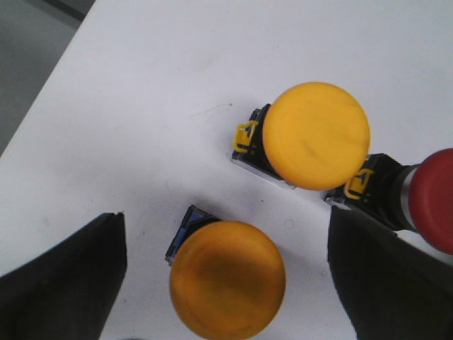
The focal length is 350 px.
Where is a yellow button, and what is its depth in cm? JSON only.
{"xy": [315, 129], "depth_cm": 12.0}
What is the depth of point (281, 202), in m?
0.193
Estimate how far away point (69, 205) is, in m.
0.178
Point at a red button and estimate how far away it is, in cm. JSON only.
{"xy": [432, 184], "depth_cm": 12.3}
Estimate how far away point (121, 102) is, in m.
0.186
